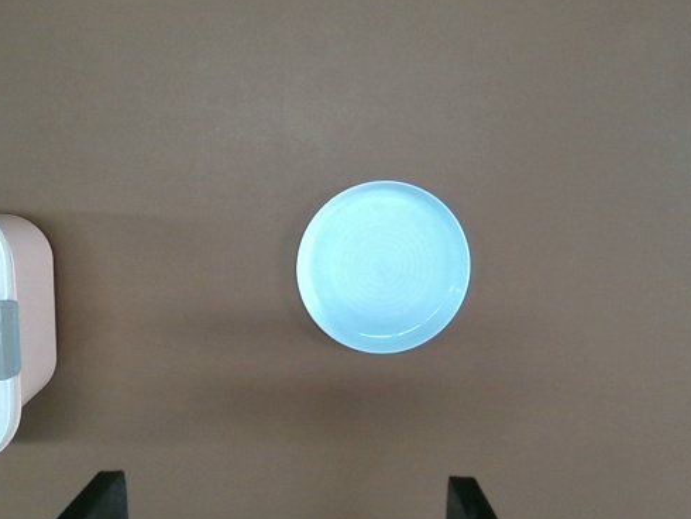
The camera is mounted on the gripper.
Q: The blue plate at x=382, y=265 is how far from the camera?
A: The range from the camera to the blue plate at x=382, y=265 is 0.596m.
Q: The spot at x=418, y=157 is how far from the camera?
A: The range from the camera to the spot at x=418, y=157 is 0.590m.
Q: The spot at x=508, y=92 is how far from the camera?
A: The range from the camera to the spot at x=508, y=92 is 0.588m.
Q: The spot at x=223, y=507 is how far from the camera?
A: The range from the camera to the spot at x=223, y=507 is 0.620m.
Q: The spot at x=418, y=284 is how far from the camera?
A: The range from the camera to the spot at x=418, y=284 is 0.600m.
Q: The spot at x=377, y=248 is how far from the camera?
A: The range from the camera to the spot at x=377, y=248 is 0.594m.
